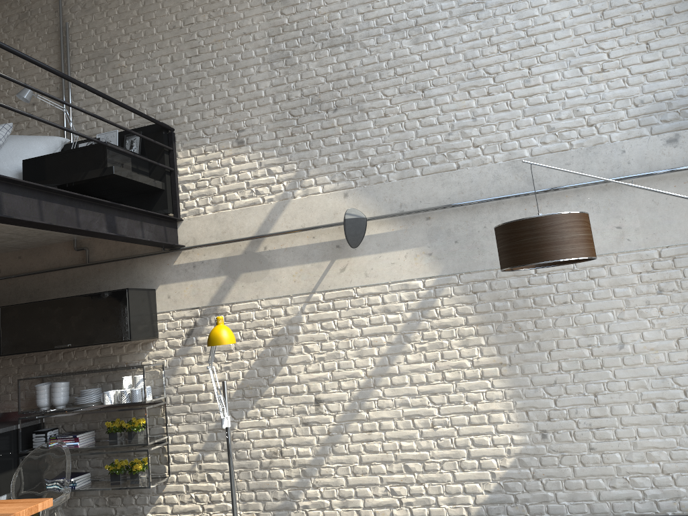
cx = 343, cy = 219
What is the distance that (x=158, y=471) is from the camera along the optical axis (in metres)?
4.89

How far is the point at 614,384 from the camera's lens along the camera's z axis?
4050mm

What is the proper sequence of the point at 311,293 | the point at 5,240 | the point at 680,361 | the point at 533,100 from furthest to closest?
the point at 5,240, the point at 311,293, the point at 533,100, the point at 680,361

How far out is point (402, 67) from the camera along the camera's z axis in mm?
4793

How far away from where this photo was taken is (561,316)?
4.21 metres

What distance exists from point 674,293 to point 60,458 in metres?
4.09

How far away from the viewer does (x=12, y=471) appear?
4.92 m

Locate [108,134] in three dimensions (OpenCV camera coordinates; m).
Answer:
(-2.13, -0.76, 5.37)

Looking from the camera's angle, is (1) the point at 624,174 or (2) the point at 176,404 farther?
(2) the point at 176,404

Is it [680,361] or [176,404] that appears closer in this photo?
[680,361]

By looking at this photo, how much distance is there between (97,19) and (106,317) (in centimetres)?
290

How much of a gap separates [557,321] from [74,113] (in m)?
4.66

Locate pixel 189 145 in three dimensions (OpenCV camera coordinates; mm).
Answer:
(-1361, -652, 5248)

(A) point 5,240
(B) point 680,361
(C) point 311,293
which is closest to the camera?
(B) point 680,361

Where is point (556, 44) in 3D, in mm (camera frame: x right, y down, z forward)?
(1597, -1317, 4466)

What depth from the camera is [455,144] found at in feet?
15.0

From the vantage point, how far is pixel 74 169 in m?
4.75

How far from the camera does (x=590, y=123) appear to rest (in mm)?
4323

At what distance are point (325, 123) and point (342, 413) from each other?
7.57ft

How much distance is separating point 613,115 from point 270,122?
2.69 metres

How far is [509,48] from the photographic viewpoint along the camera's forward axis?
4559 mm

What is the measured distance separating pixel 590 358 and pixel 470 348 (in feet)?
2.67
